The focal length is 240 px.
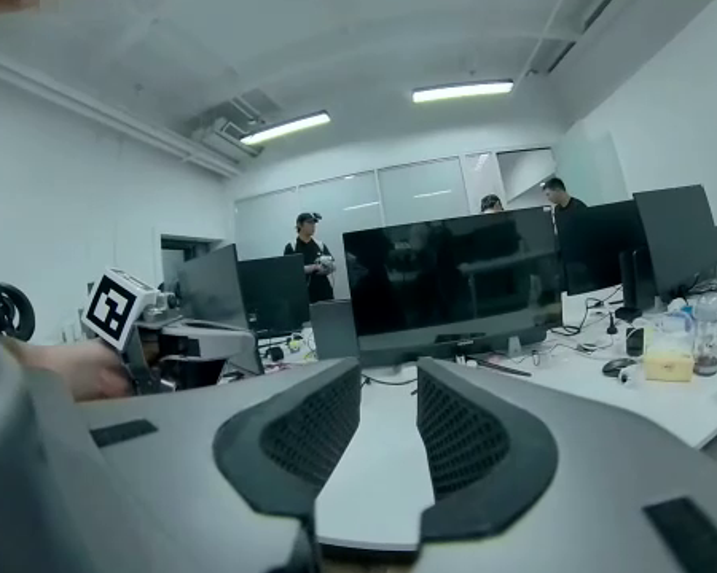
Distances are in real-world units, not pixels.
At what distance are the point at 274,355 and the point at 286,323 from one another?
0.352 metres

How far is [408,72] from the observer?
95.86 inches

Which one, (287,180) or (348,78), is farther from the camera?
(287,180)

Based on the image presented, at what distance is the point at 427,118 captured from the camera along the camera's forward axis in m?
2.746

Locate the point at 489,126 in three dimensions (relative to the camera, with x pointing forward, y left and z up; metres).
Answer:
(2.561, -1.819, 2.195)

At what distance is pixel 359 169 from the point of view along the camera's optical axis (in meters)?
3.084

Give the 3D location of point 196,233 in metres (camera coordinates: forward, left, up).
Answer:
(3.222, 2.421, 0.704)

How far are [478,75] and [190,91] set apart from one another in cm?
408.8

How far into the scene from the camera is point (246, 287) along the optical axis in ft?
4.050

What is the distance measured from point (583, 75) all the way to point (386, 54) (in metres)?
2.660

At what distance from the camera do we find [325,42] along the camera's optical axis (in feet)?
6.184

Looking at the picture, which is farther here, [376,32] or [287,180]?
[287,180]

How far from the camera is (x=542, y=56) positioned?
1835mm

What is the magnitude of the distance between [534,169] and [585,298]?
2.608m

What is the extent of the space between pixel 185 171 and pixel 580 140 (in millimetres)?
5425

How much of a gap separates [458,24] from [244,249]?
4256 mm

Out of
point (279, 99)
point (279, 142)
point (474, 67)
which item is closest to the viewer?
point (474, 67)

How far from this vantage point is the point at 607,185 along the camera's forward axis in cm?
169.6

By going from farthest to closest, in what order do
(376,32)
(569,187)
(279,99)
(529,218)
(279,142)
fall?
(279,142)
(279,99)
(569,187)
(376,32)
(529,218)

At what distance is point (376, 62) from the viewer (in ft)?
7.399

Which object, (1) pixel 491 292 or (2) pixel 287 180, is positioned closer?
(1) pixel 491 292

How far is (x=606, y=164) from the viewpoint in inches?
64.36

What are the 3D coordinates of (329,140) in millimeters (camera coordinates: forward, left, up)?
(3122, 482, 2115)
